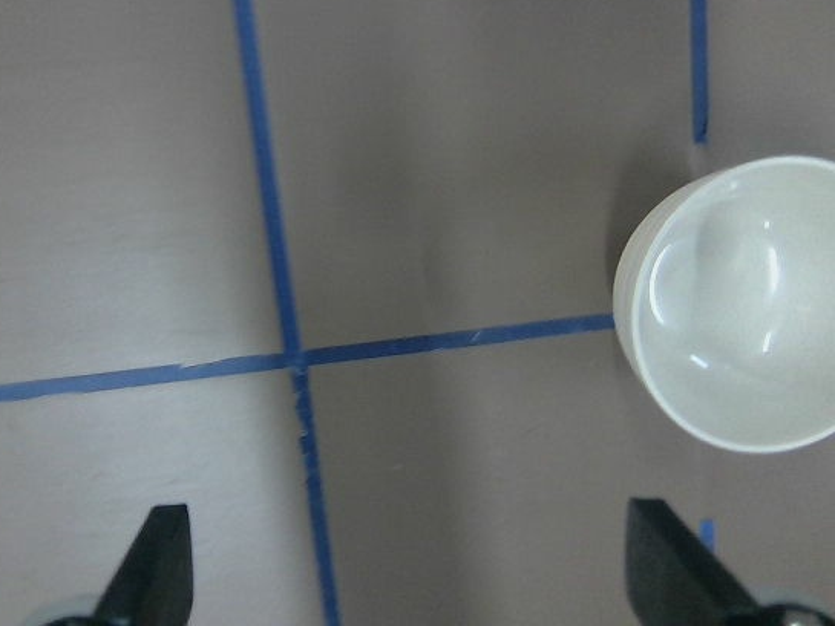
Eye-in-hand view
Straight-line range from the fingertips to the bowl at column 723, row 285: 326 mm.
